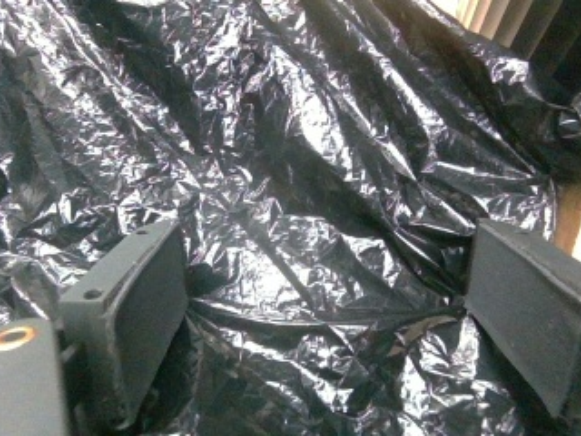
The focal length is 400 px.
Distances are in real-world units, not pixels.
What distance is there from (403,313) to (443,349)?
0.59 inches

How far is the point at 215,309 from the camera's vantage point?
11.1 cm

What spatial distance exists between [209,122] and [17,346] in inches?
4.05

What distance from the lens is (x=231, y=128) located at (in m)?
0.14

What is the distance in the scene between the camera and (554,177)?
0.401ft

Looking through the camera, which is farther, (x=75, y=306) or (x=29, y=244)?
(x=29, y=244)

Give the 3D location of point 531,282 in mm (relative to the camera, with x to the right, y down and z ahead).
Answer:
(50, 13, 82)

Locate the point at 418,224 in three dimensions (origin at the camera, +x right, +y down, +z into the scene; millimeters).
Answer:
(38, 2, 118)

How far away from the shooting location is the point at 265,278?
117mm

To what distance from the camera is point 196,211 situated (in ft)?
0.42

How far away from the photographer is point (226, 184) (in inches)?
5.33

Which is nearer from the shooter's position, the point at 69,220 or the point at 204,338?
the point at 204,338

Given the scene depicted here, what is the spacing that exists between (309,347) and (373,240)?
4.1cm

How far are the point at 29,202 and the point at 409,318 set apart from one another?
0.13 meters

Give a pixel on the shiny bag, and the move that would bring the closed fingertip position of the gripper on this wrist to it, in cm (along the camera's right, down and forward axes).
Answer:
(285, 182), offset (-1.1, -2.0, 2.3)

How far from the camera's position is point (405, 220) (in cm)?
12.0

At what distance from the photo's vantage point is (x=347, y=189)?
0.422ft
